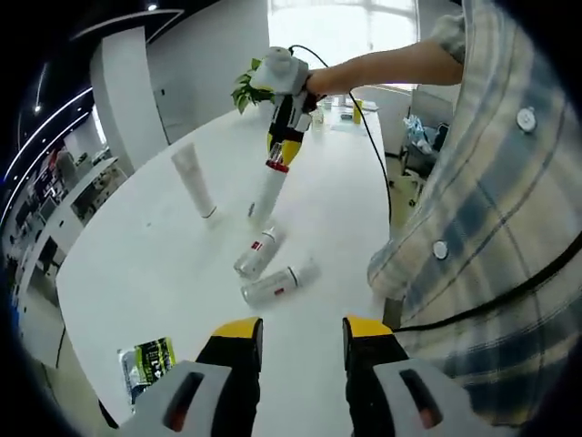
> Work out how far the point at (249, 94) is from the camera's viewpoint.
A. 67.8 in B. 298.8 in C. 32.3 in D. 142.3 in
C
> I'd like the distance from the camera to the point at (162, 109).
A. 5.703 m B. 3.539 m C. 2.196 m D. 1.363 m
C
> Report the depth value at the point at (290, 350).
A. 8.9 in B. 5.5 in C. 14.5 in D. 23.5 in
A
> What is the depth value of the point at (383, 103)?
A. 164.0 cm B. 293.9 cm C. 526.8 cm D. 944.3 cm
A
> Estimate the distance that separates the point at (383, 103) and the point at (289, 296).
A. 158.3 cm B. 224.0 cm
B
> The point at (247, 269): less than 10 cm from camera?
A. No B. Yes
A
